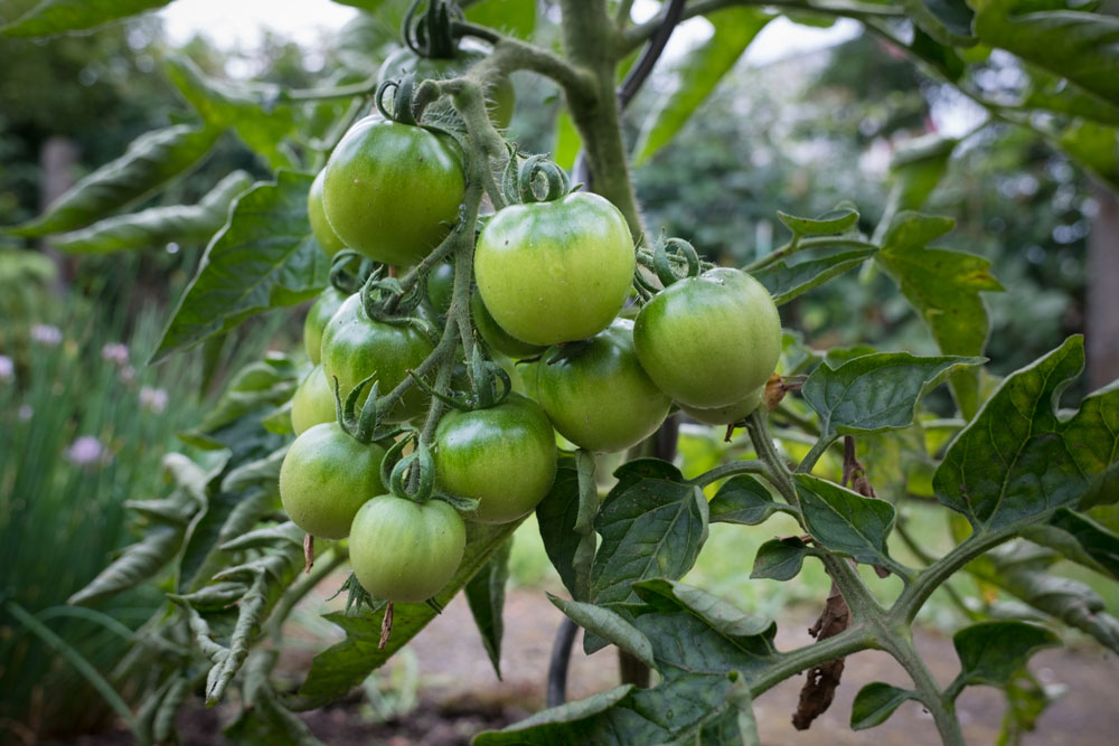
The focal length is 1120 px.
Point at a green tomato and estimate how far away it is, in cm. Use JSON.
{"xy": [555, 267], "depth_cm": 33.0}
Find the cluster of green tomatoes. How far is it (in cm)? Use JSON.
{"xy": [515, 318], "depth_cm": 34.1}
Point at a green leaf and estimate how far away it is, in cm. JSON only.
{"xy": [406, 626], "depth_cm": 40.9}
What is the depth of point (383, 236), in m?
0.364
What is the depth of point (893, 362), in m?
0.379
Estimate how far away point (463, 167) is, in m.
0.371
